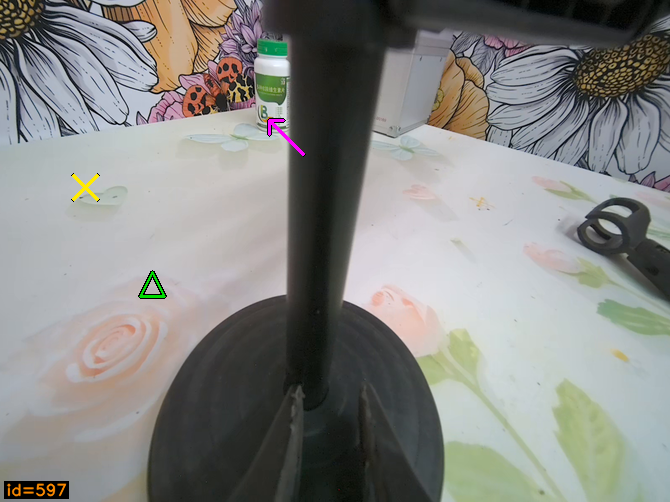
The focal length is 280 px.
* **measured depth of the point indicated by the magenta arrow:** 16.1 inches
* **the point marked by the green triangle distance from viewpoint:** 6.9 inches
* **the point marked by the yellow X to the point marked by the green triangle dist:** 6.1 inches
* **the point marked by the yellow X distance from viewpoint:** 10.0 inches
